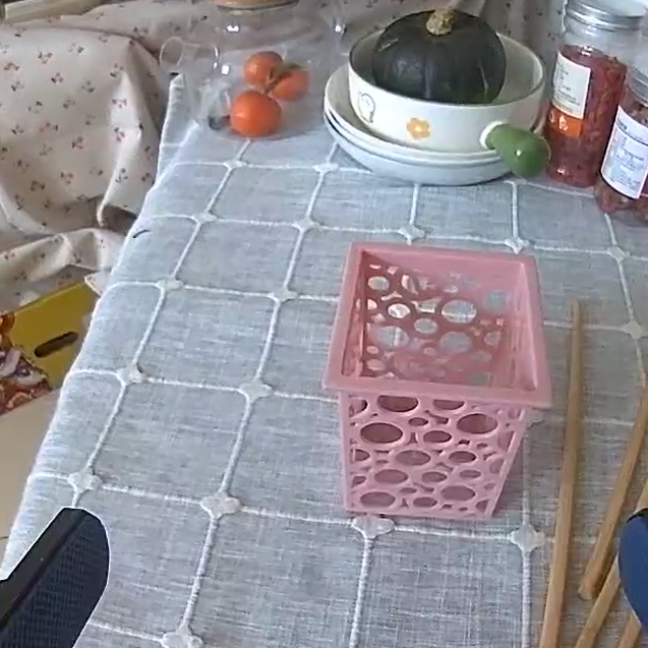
Would swinging the camera left bring the pink slotted utensil holder near (456, 419) closer to the middle of the image?
Options: no | yes
no
Is the strip of image to the left of the dark green squash narrower than the strip to its right?
Options: yes | no
no
Between saying the dark green squash is on the photo's right and saying it is on the photo's left, which is accurate, the first or the second?
Options: the second | the first
the first
